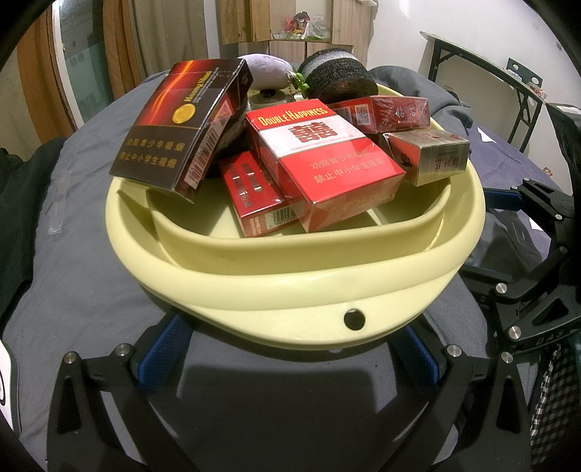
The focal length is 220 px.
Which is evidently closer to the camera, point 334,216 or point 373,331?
point 373,331

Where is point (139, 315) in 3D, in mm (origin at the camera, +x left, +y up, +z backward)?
(96, -48, -116)

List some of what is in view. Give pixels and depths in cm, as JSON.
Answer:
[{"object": "pale yellow basin", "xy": [290, 290], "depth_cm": 8.0}]

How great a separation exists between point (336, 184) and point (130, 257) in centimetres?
10.5

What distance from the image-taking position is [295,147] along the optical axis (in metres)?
0.115

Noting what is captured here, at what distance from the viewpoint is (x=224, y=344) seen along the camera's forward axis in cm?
11.0

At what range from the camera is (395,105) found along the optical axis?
0.114 meters

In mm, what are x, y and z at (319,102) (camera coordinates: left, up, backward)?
(-24, 104, -143)

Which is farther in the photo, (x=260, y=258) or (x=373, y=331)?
(x=260, y=258)

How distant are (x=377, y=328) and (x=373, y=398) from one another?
5.9cm

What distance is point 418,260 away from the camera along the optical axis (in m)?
0.080

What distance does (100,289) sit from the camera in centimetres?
12.5

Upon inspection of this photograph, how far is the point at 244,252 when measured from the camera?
96mm

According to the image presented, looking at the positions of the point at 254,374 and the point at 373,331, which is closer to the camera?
the point at 373,331

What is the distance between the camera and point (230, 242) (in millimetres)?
94

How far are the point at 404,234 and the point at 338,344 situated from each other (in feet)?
0.205

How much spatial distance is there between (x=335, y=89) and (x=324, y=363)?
0.200 m

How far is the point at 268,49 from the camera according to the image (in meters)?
1.355
